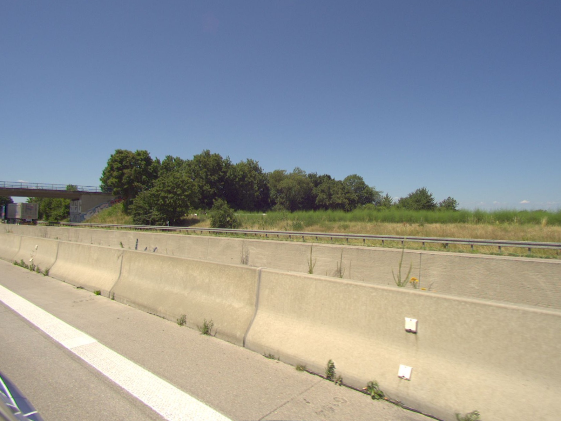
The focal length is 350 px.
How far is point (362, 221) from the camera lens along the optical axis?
37475 millimetres

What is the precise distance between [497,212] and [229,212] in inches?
1123

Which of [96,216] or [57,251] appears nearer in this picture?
[57,251]

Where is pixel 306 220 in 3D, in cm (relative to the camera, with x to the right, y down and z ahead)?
(320, 123, 4259)

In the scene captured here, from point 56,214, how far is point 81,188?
17.2m

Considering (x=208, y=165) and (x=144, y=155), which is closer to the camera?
(x=144, y=155)

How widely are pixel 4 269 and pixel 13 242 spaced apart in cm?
274

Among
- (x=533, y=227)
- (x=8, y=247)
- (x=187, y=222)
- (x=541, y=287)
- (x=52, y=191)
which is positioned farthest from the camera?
(x=52, y=191)

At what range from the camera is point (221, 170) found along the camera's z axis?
72471 millimetres

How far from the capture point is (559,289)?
13.0 feet

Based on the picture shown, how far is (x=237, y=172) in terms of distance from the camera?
238 feet

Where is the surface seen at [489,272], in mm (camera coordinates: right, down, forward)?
(2625, 758, 4402)

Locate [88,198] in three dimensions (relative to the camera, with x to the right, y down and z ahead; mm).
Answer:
(-37169, -2208, 67644)

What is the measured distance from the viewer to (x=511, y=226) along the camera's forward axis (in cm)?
2710

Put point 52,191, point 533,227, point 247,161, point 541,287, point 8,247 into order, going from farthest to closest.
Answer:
1. point 247,161
2. point 52,191
3. point 533,227
4. point 8,247
5. point 541,287

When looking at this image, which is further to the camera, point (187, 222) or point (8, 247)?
point (187, 222)

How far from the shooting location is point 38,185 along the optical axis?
63.6 meters

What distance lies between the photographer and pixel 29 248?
9931 millimetres

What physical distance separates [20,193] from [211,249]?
71947 mm

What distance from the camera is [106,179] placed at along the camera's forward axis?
250 ft

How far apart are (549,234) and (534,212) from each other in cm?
377

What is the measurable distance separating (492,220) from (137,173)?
186 feet

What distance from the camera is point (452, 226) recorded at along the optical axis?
29310mm
